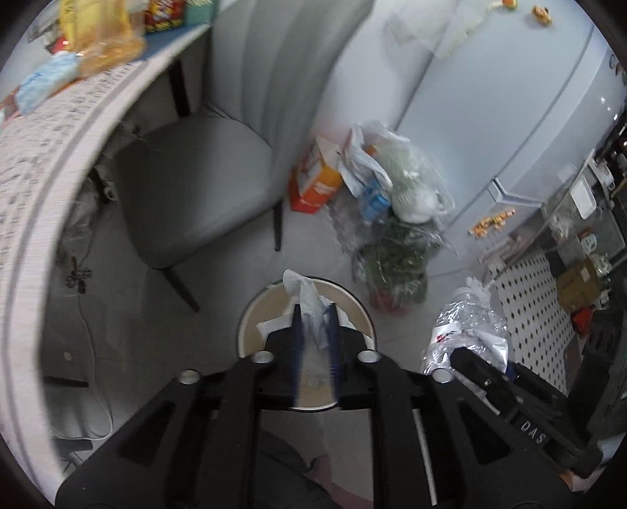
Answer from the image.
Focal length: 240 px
Which sits closer to the camera, the bin near (251, 313) or the orange carton near (313, 184), in this frame?
bin
Could you estimate how much farther the spot at pixel (298, 224) is from the camera than the spot at pixel (147, 225)? [centimeters]
60.4
How far from the orange carton near (313, 184) is the bin near (251, 313)? [centimeters]
61.6
Tell me how far into the scene the grey chair near (195, 176) sits, measured from the camera. [centimeters]
47.5
Need depth of the spot at pixel (167, 249) from the camera. [centimeters]
39.4
Checking: how far is the spot at pixel (415, 379) from my camera right now? [centimeters]
7.2
Tell me how far it is between the spot at pixel (343, 182) and the spot at pixel (415, 379). [centimeters]
90.2
I'd like to know which is nearer the camera: the spot at pixel (290, 51) or the spot at pixel (343, 182).
spot at pixel (290, 51)
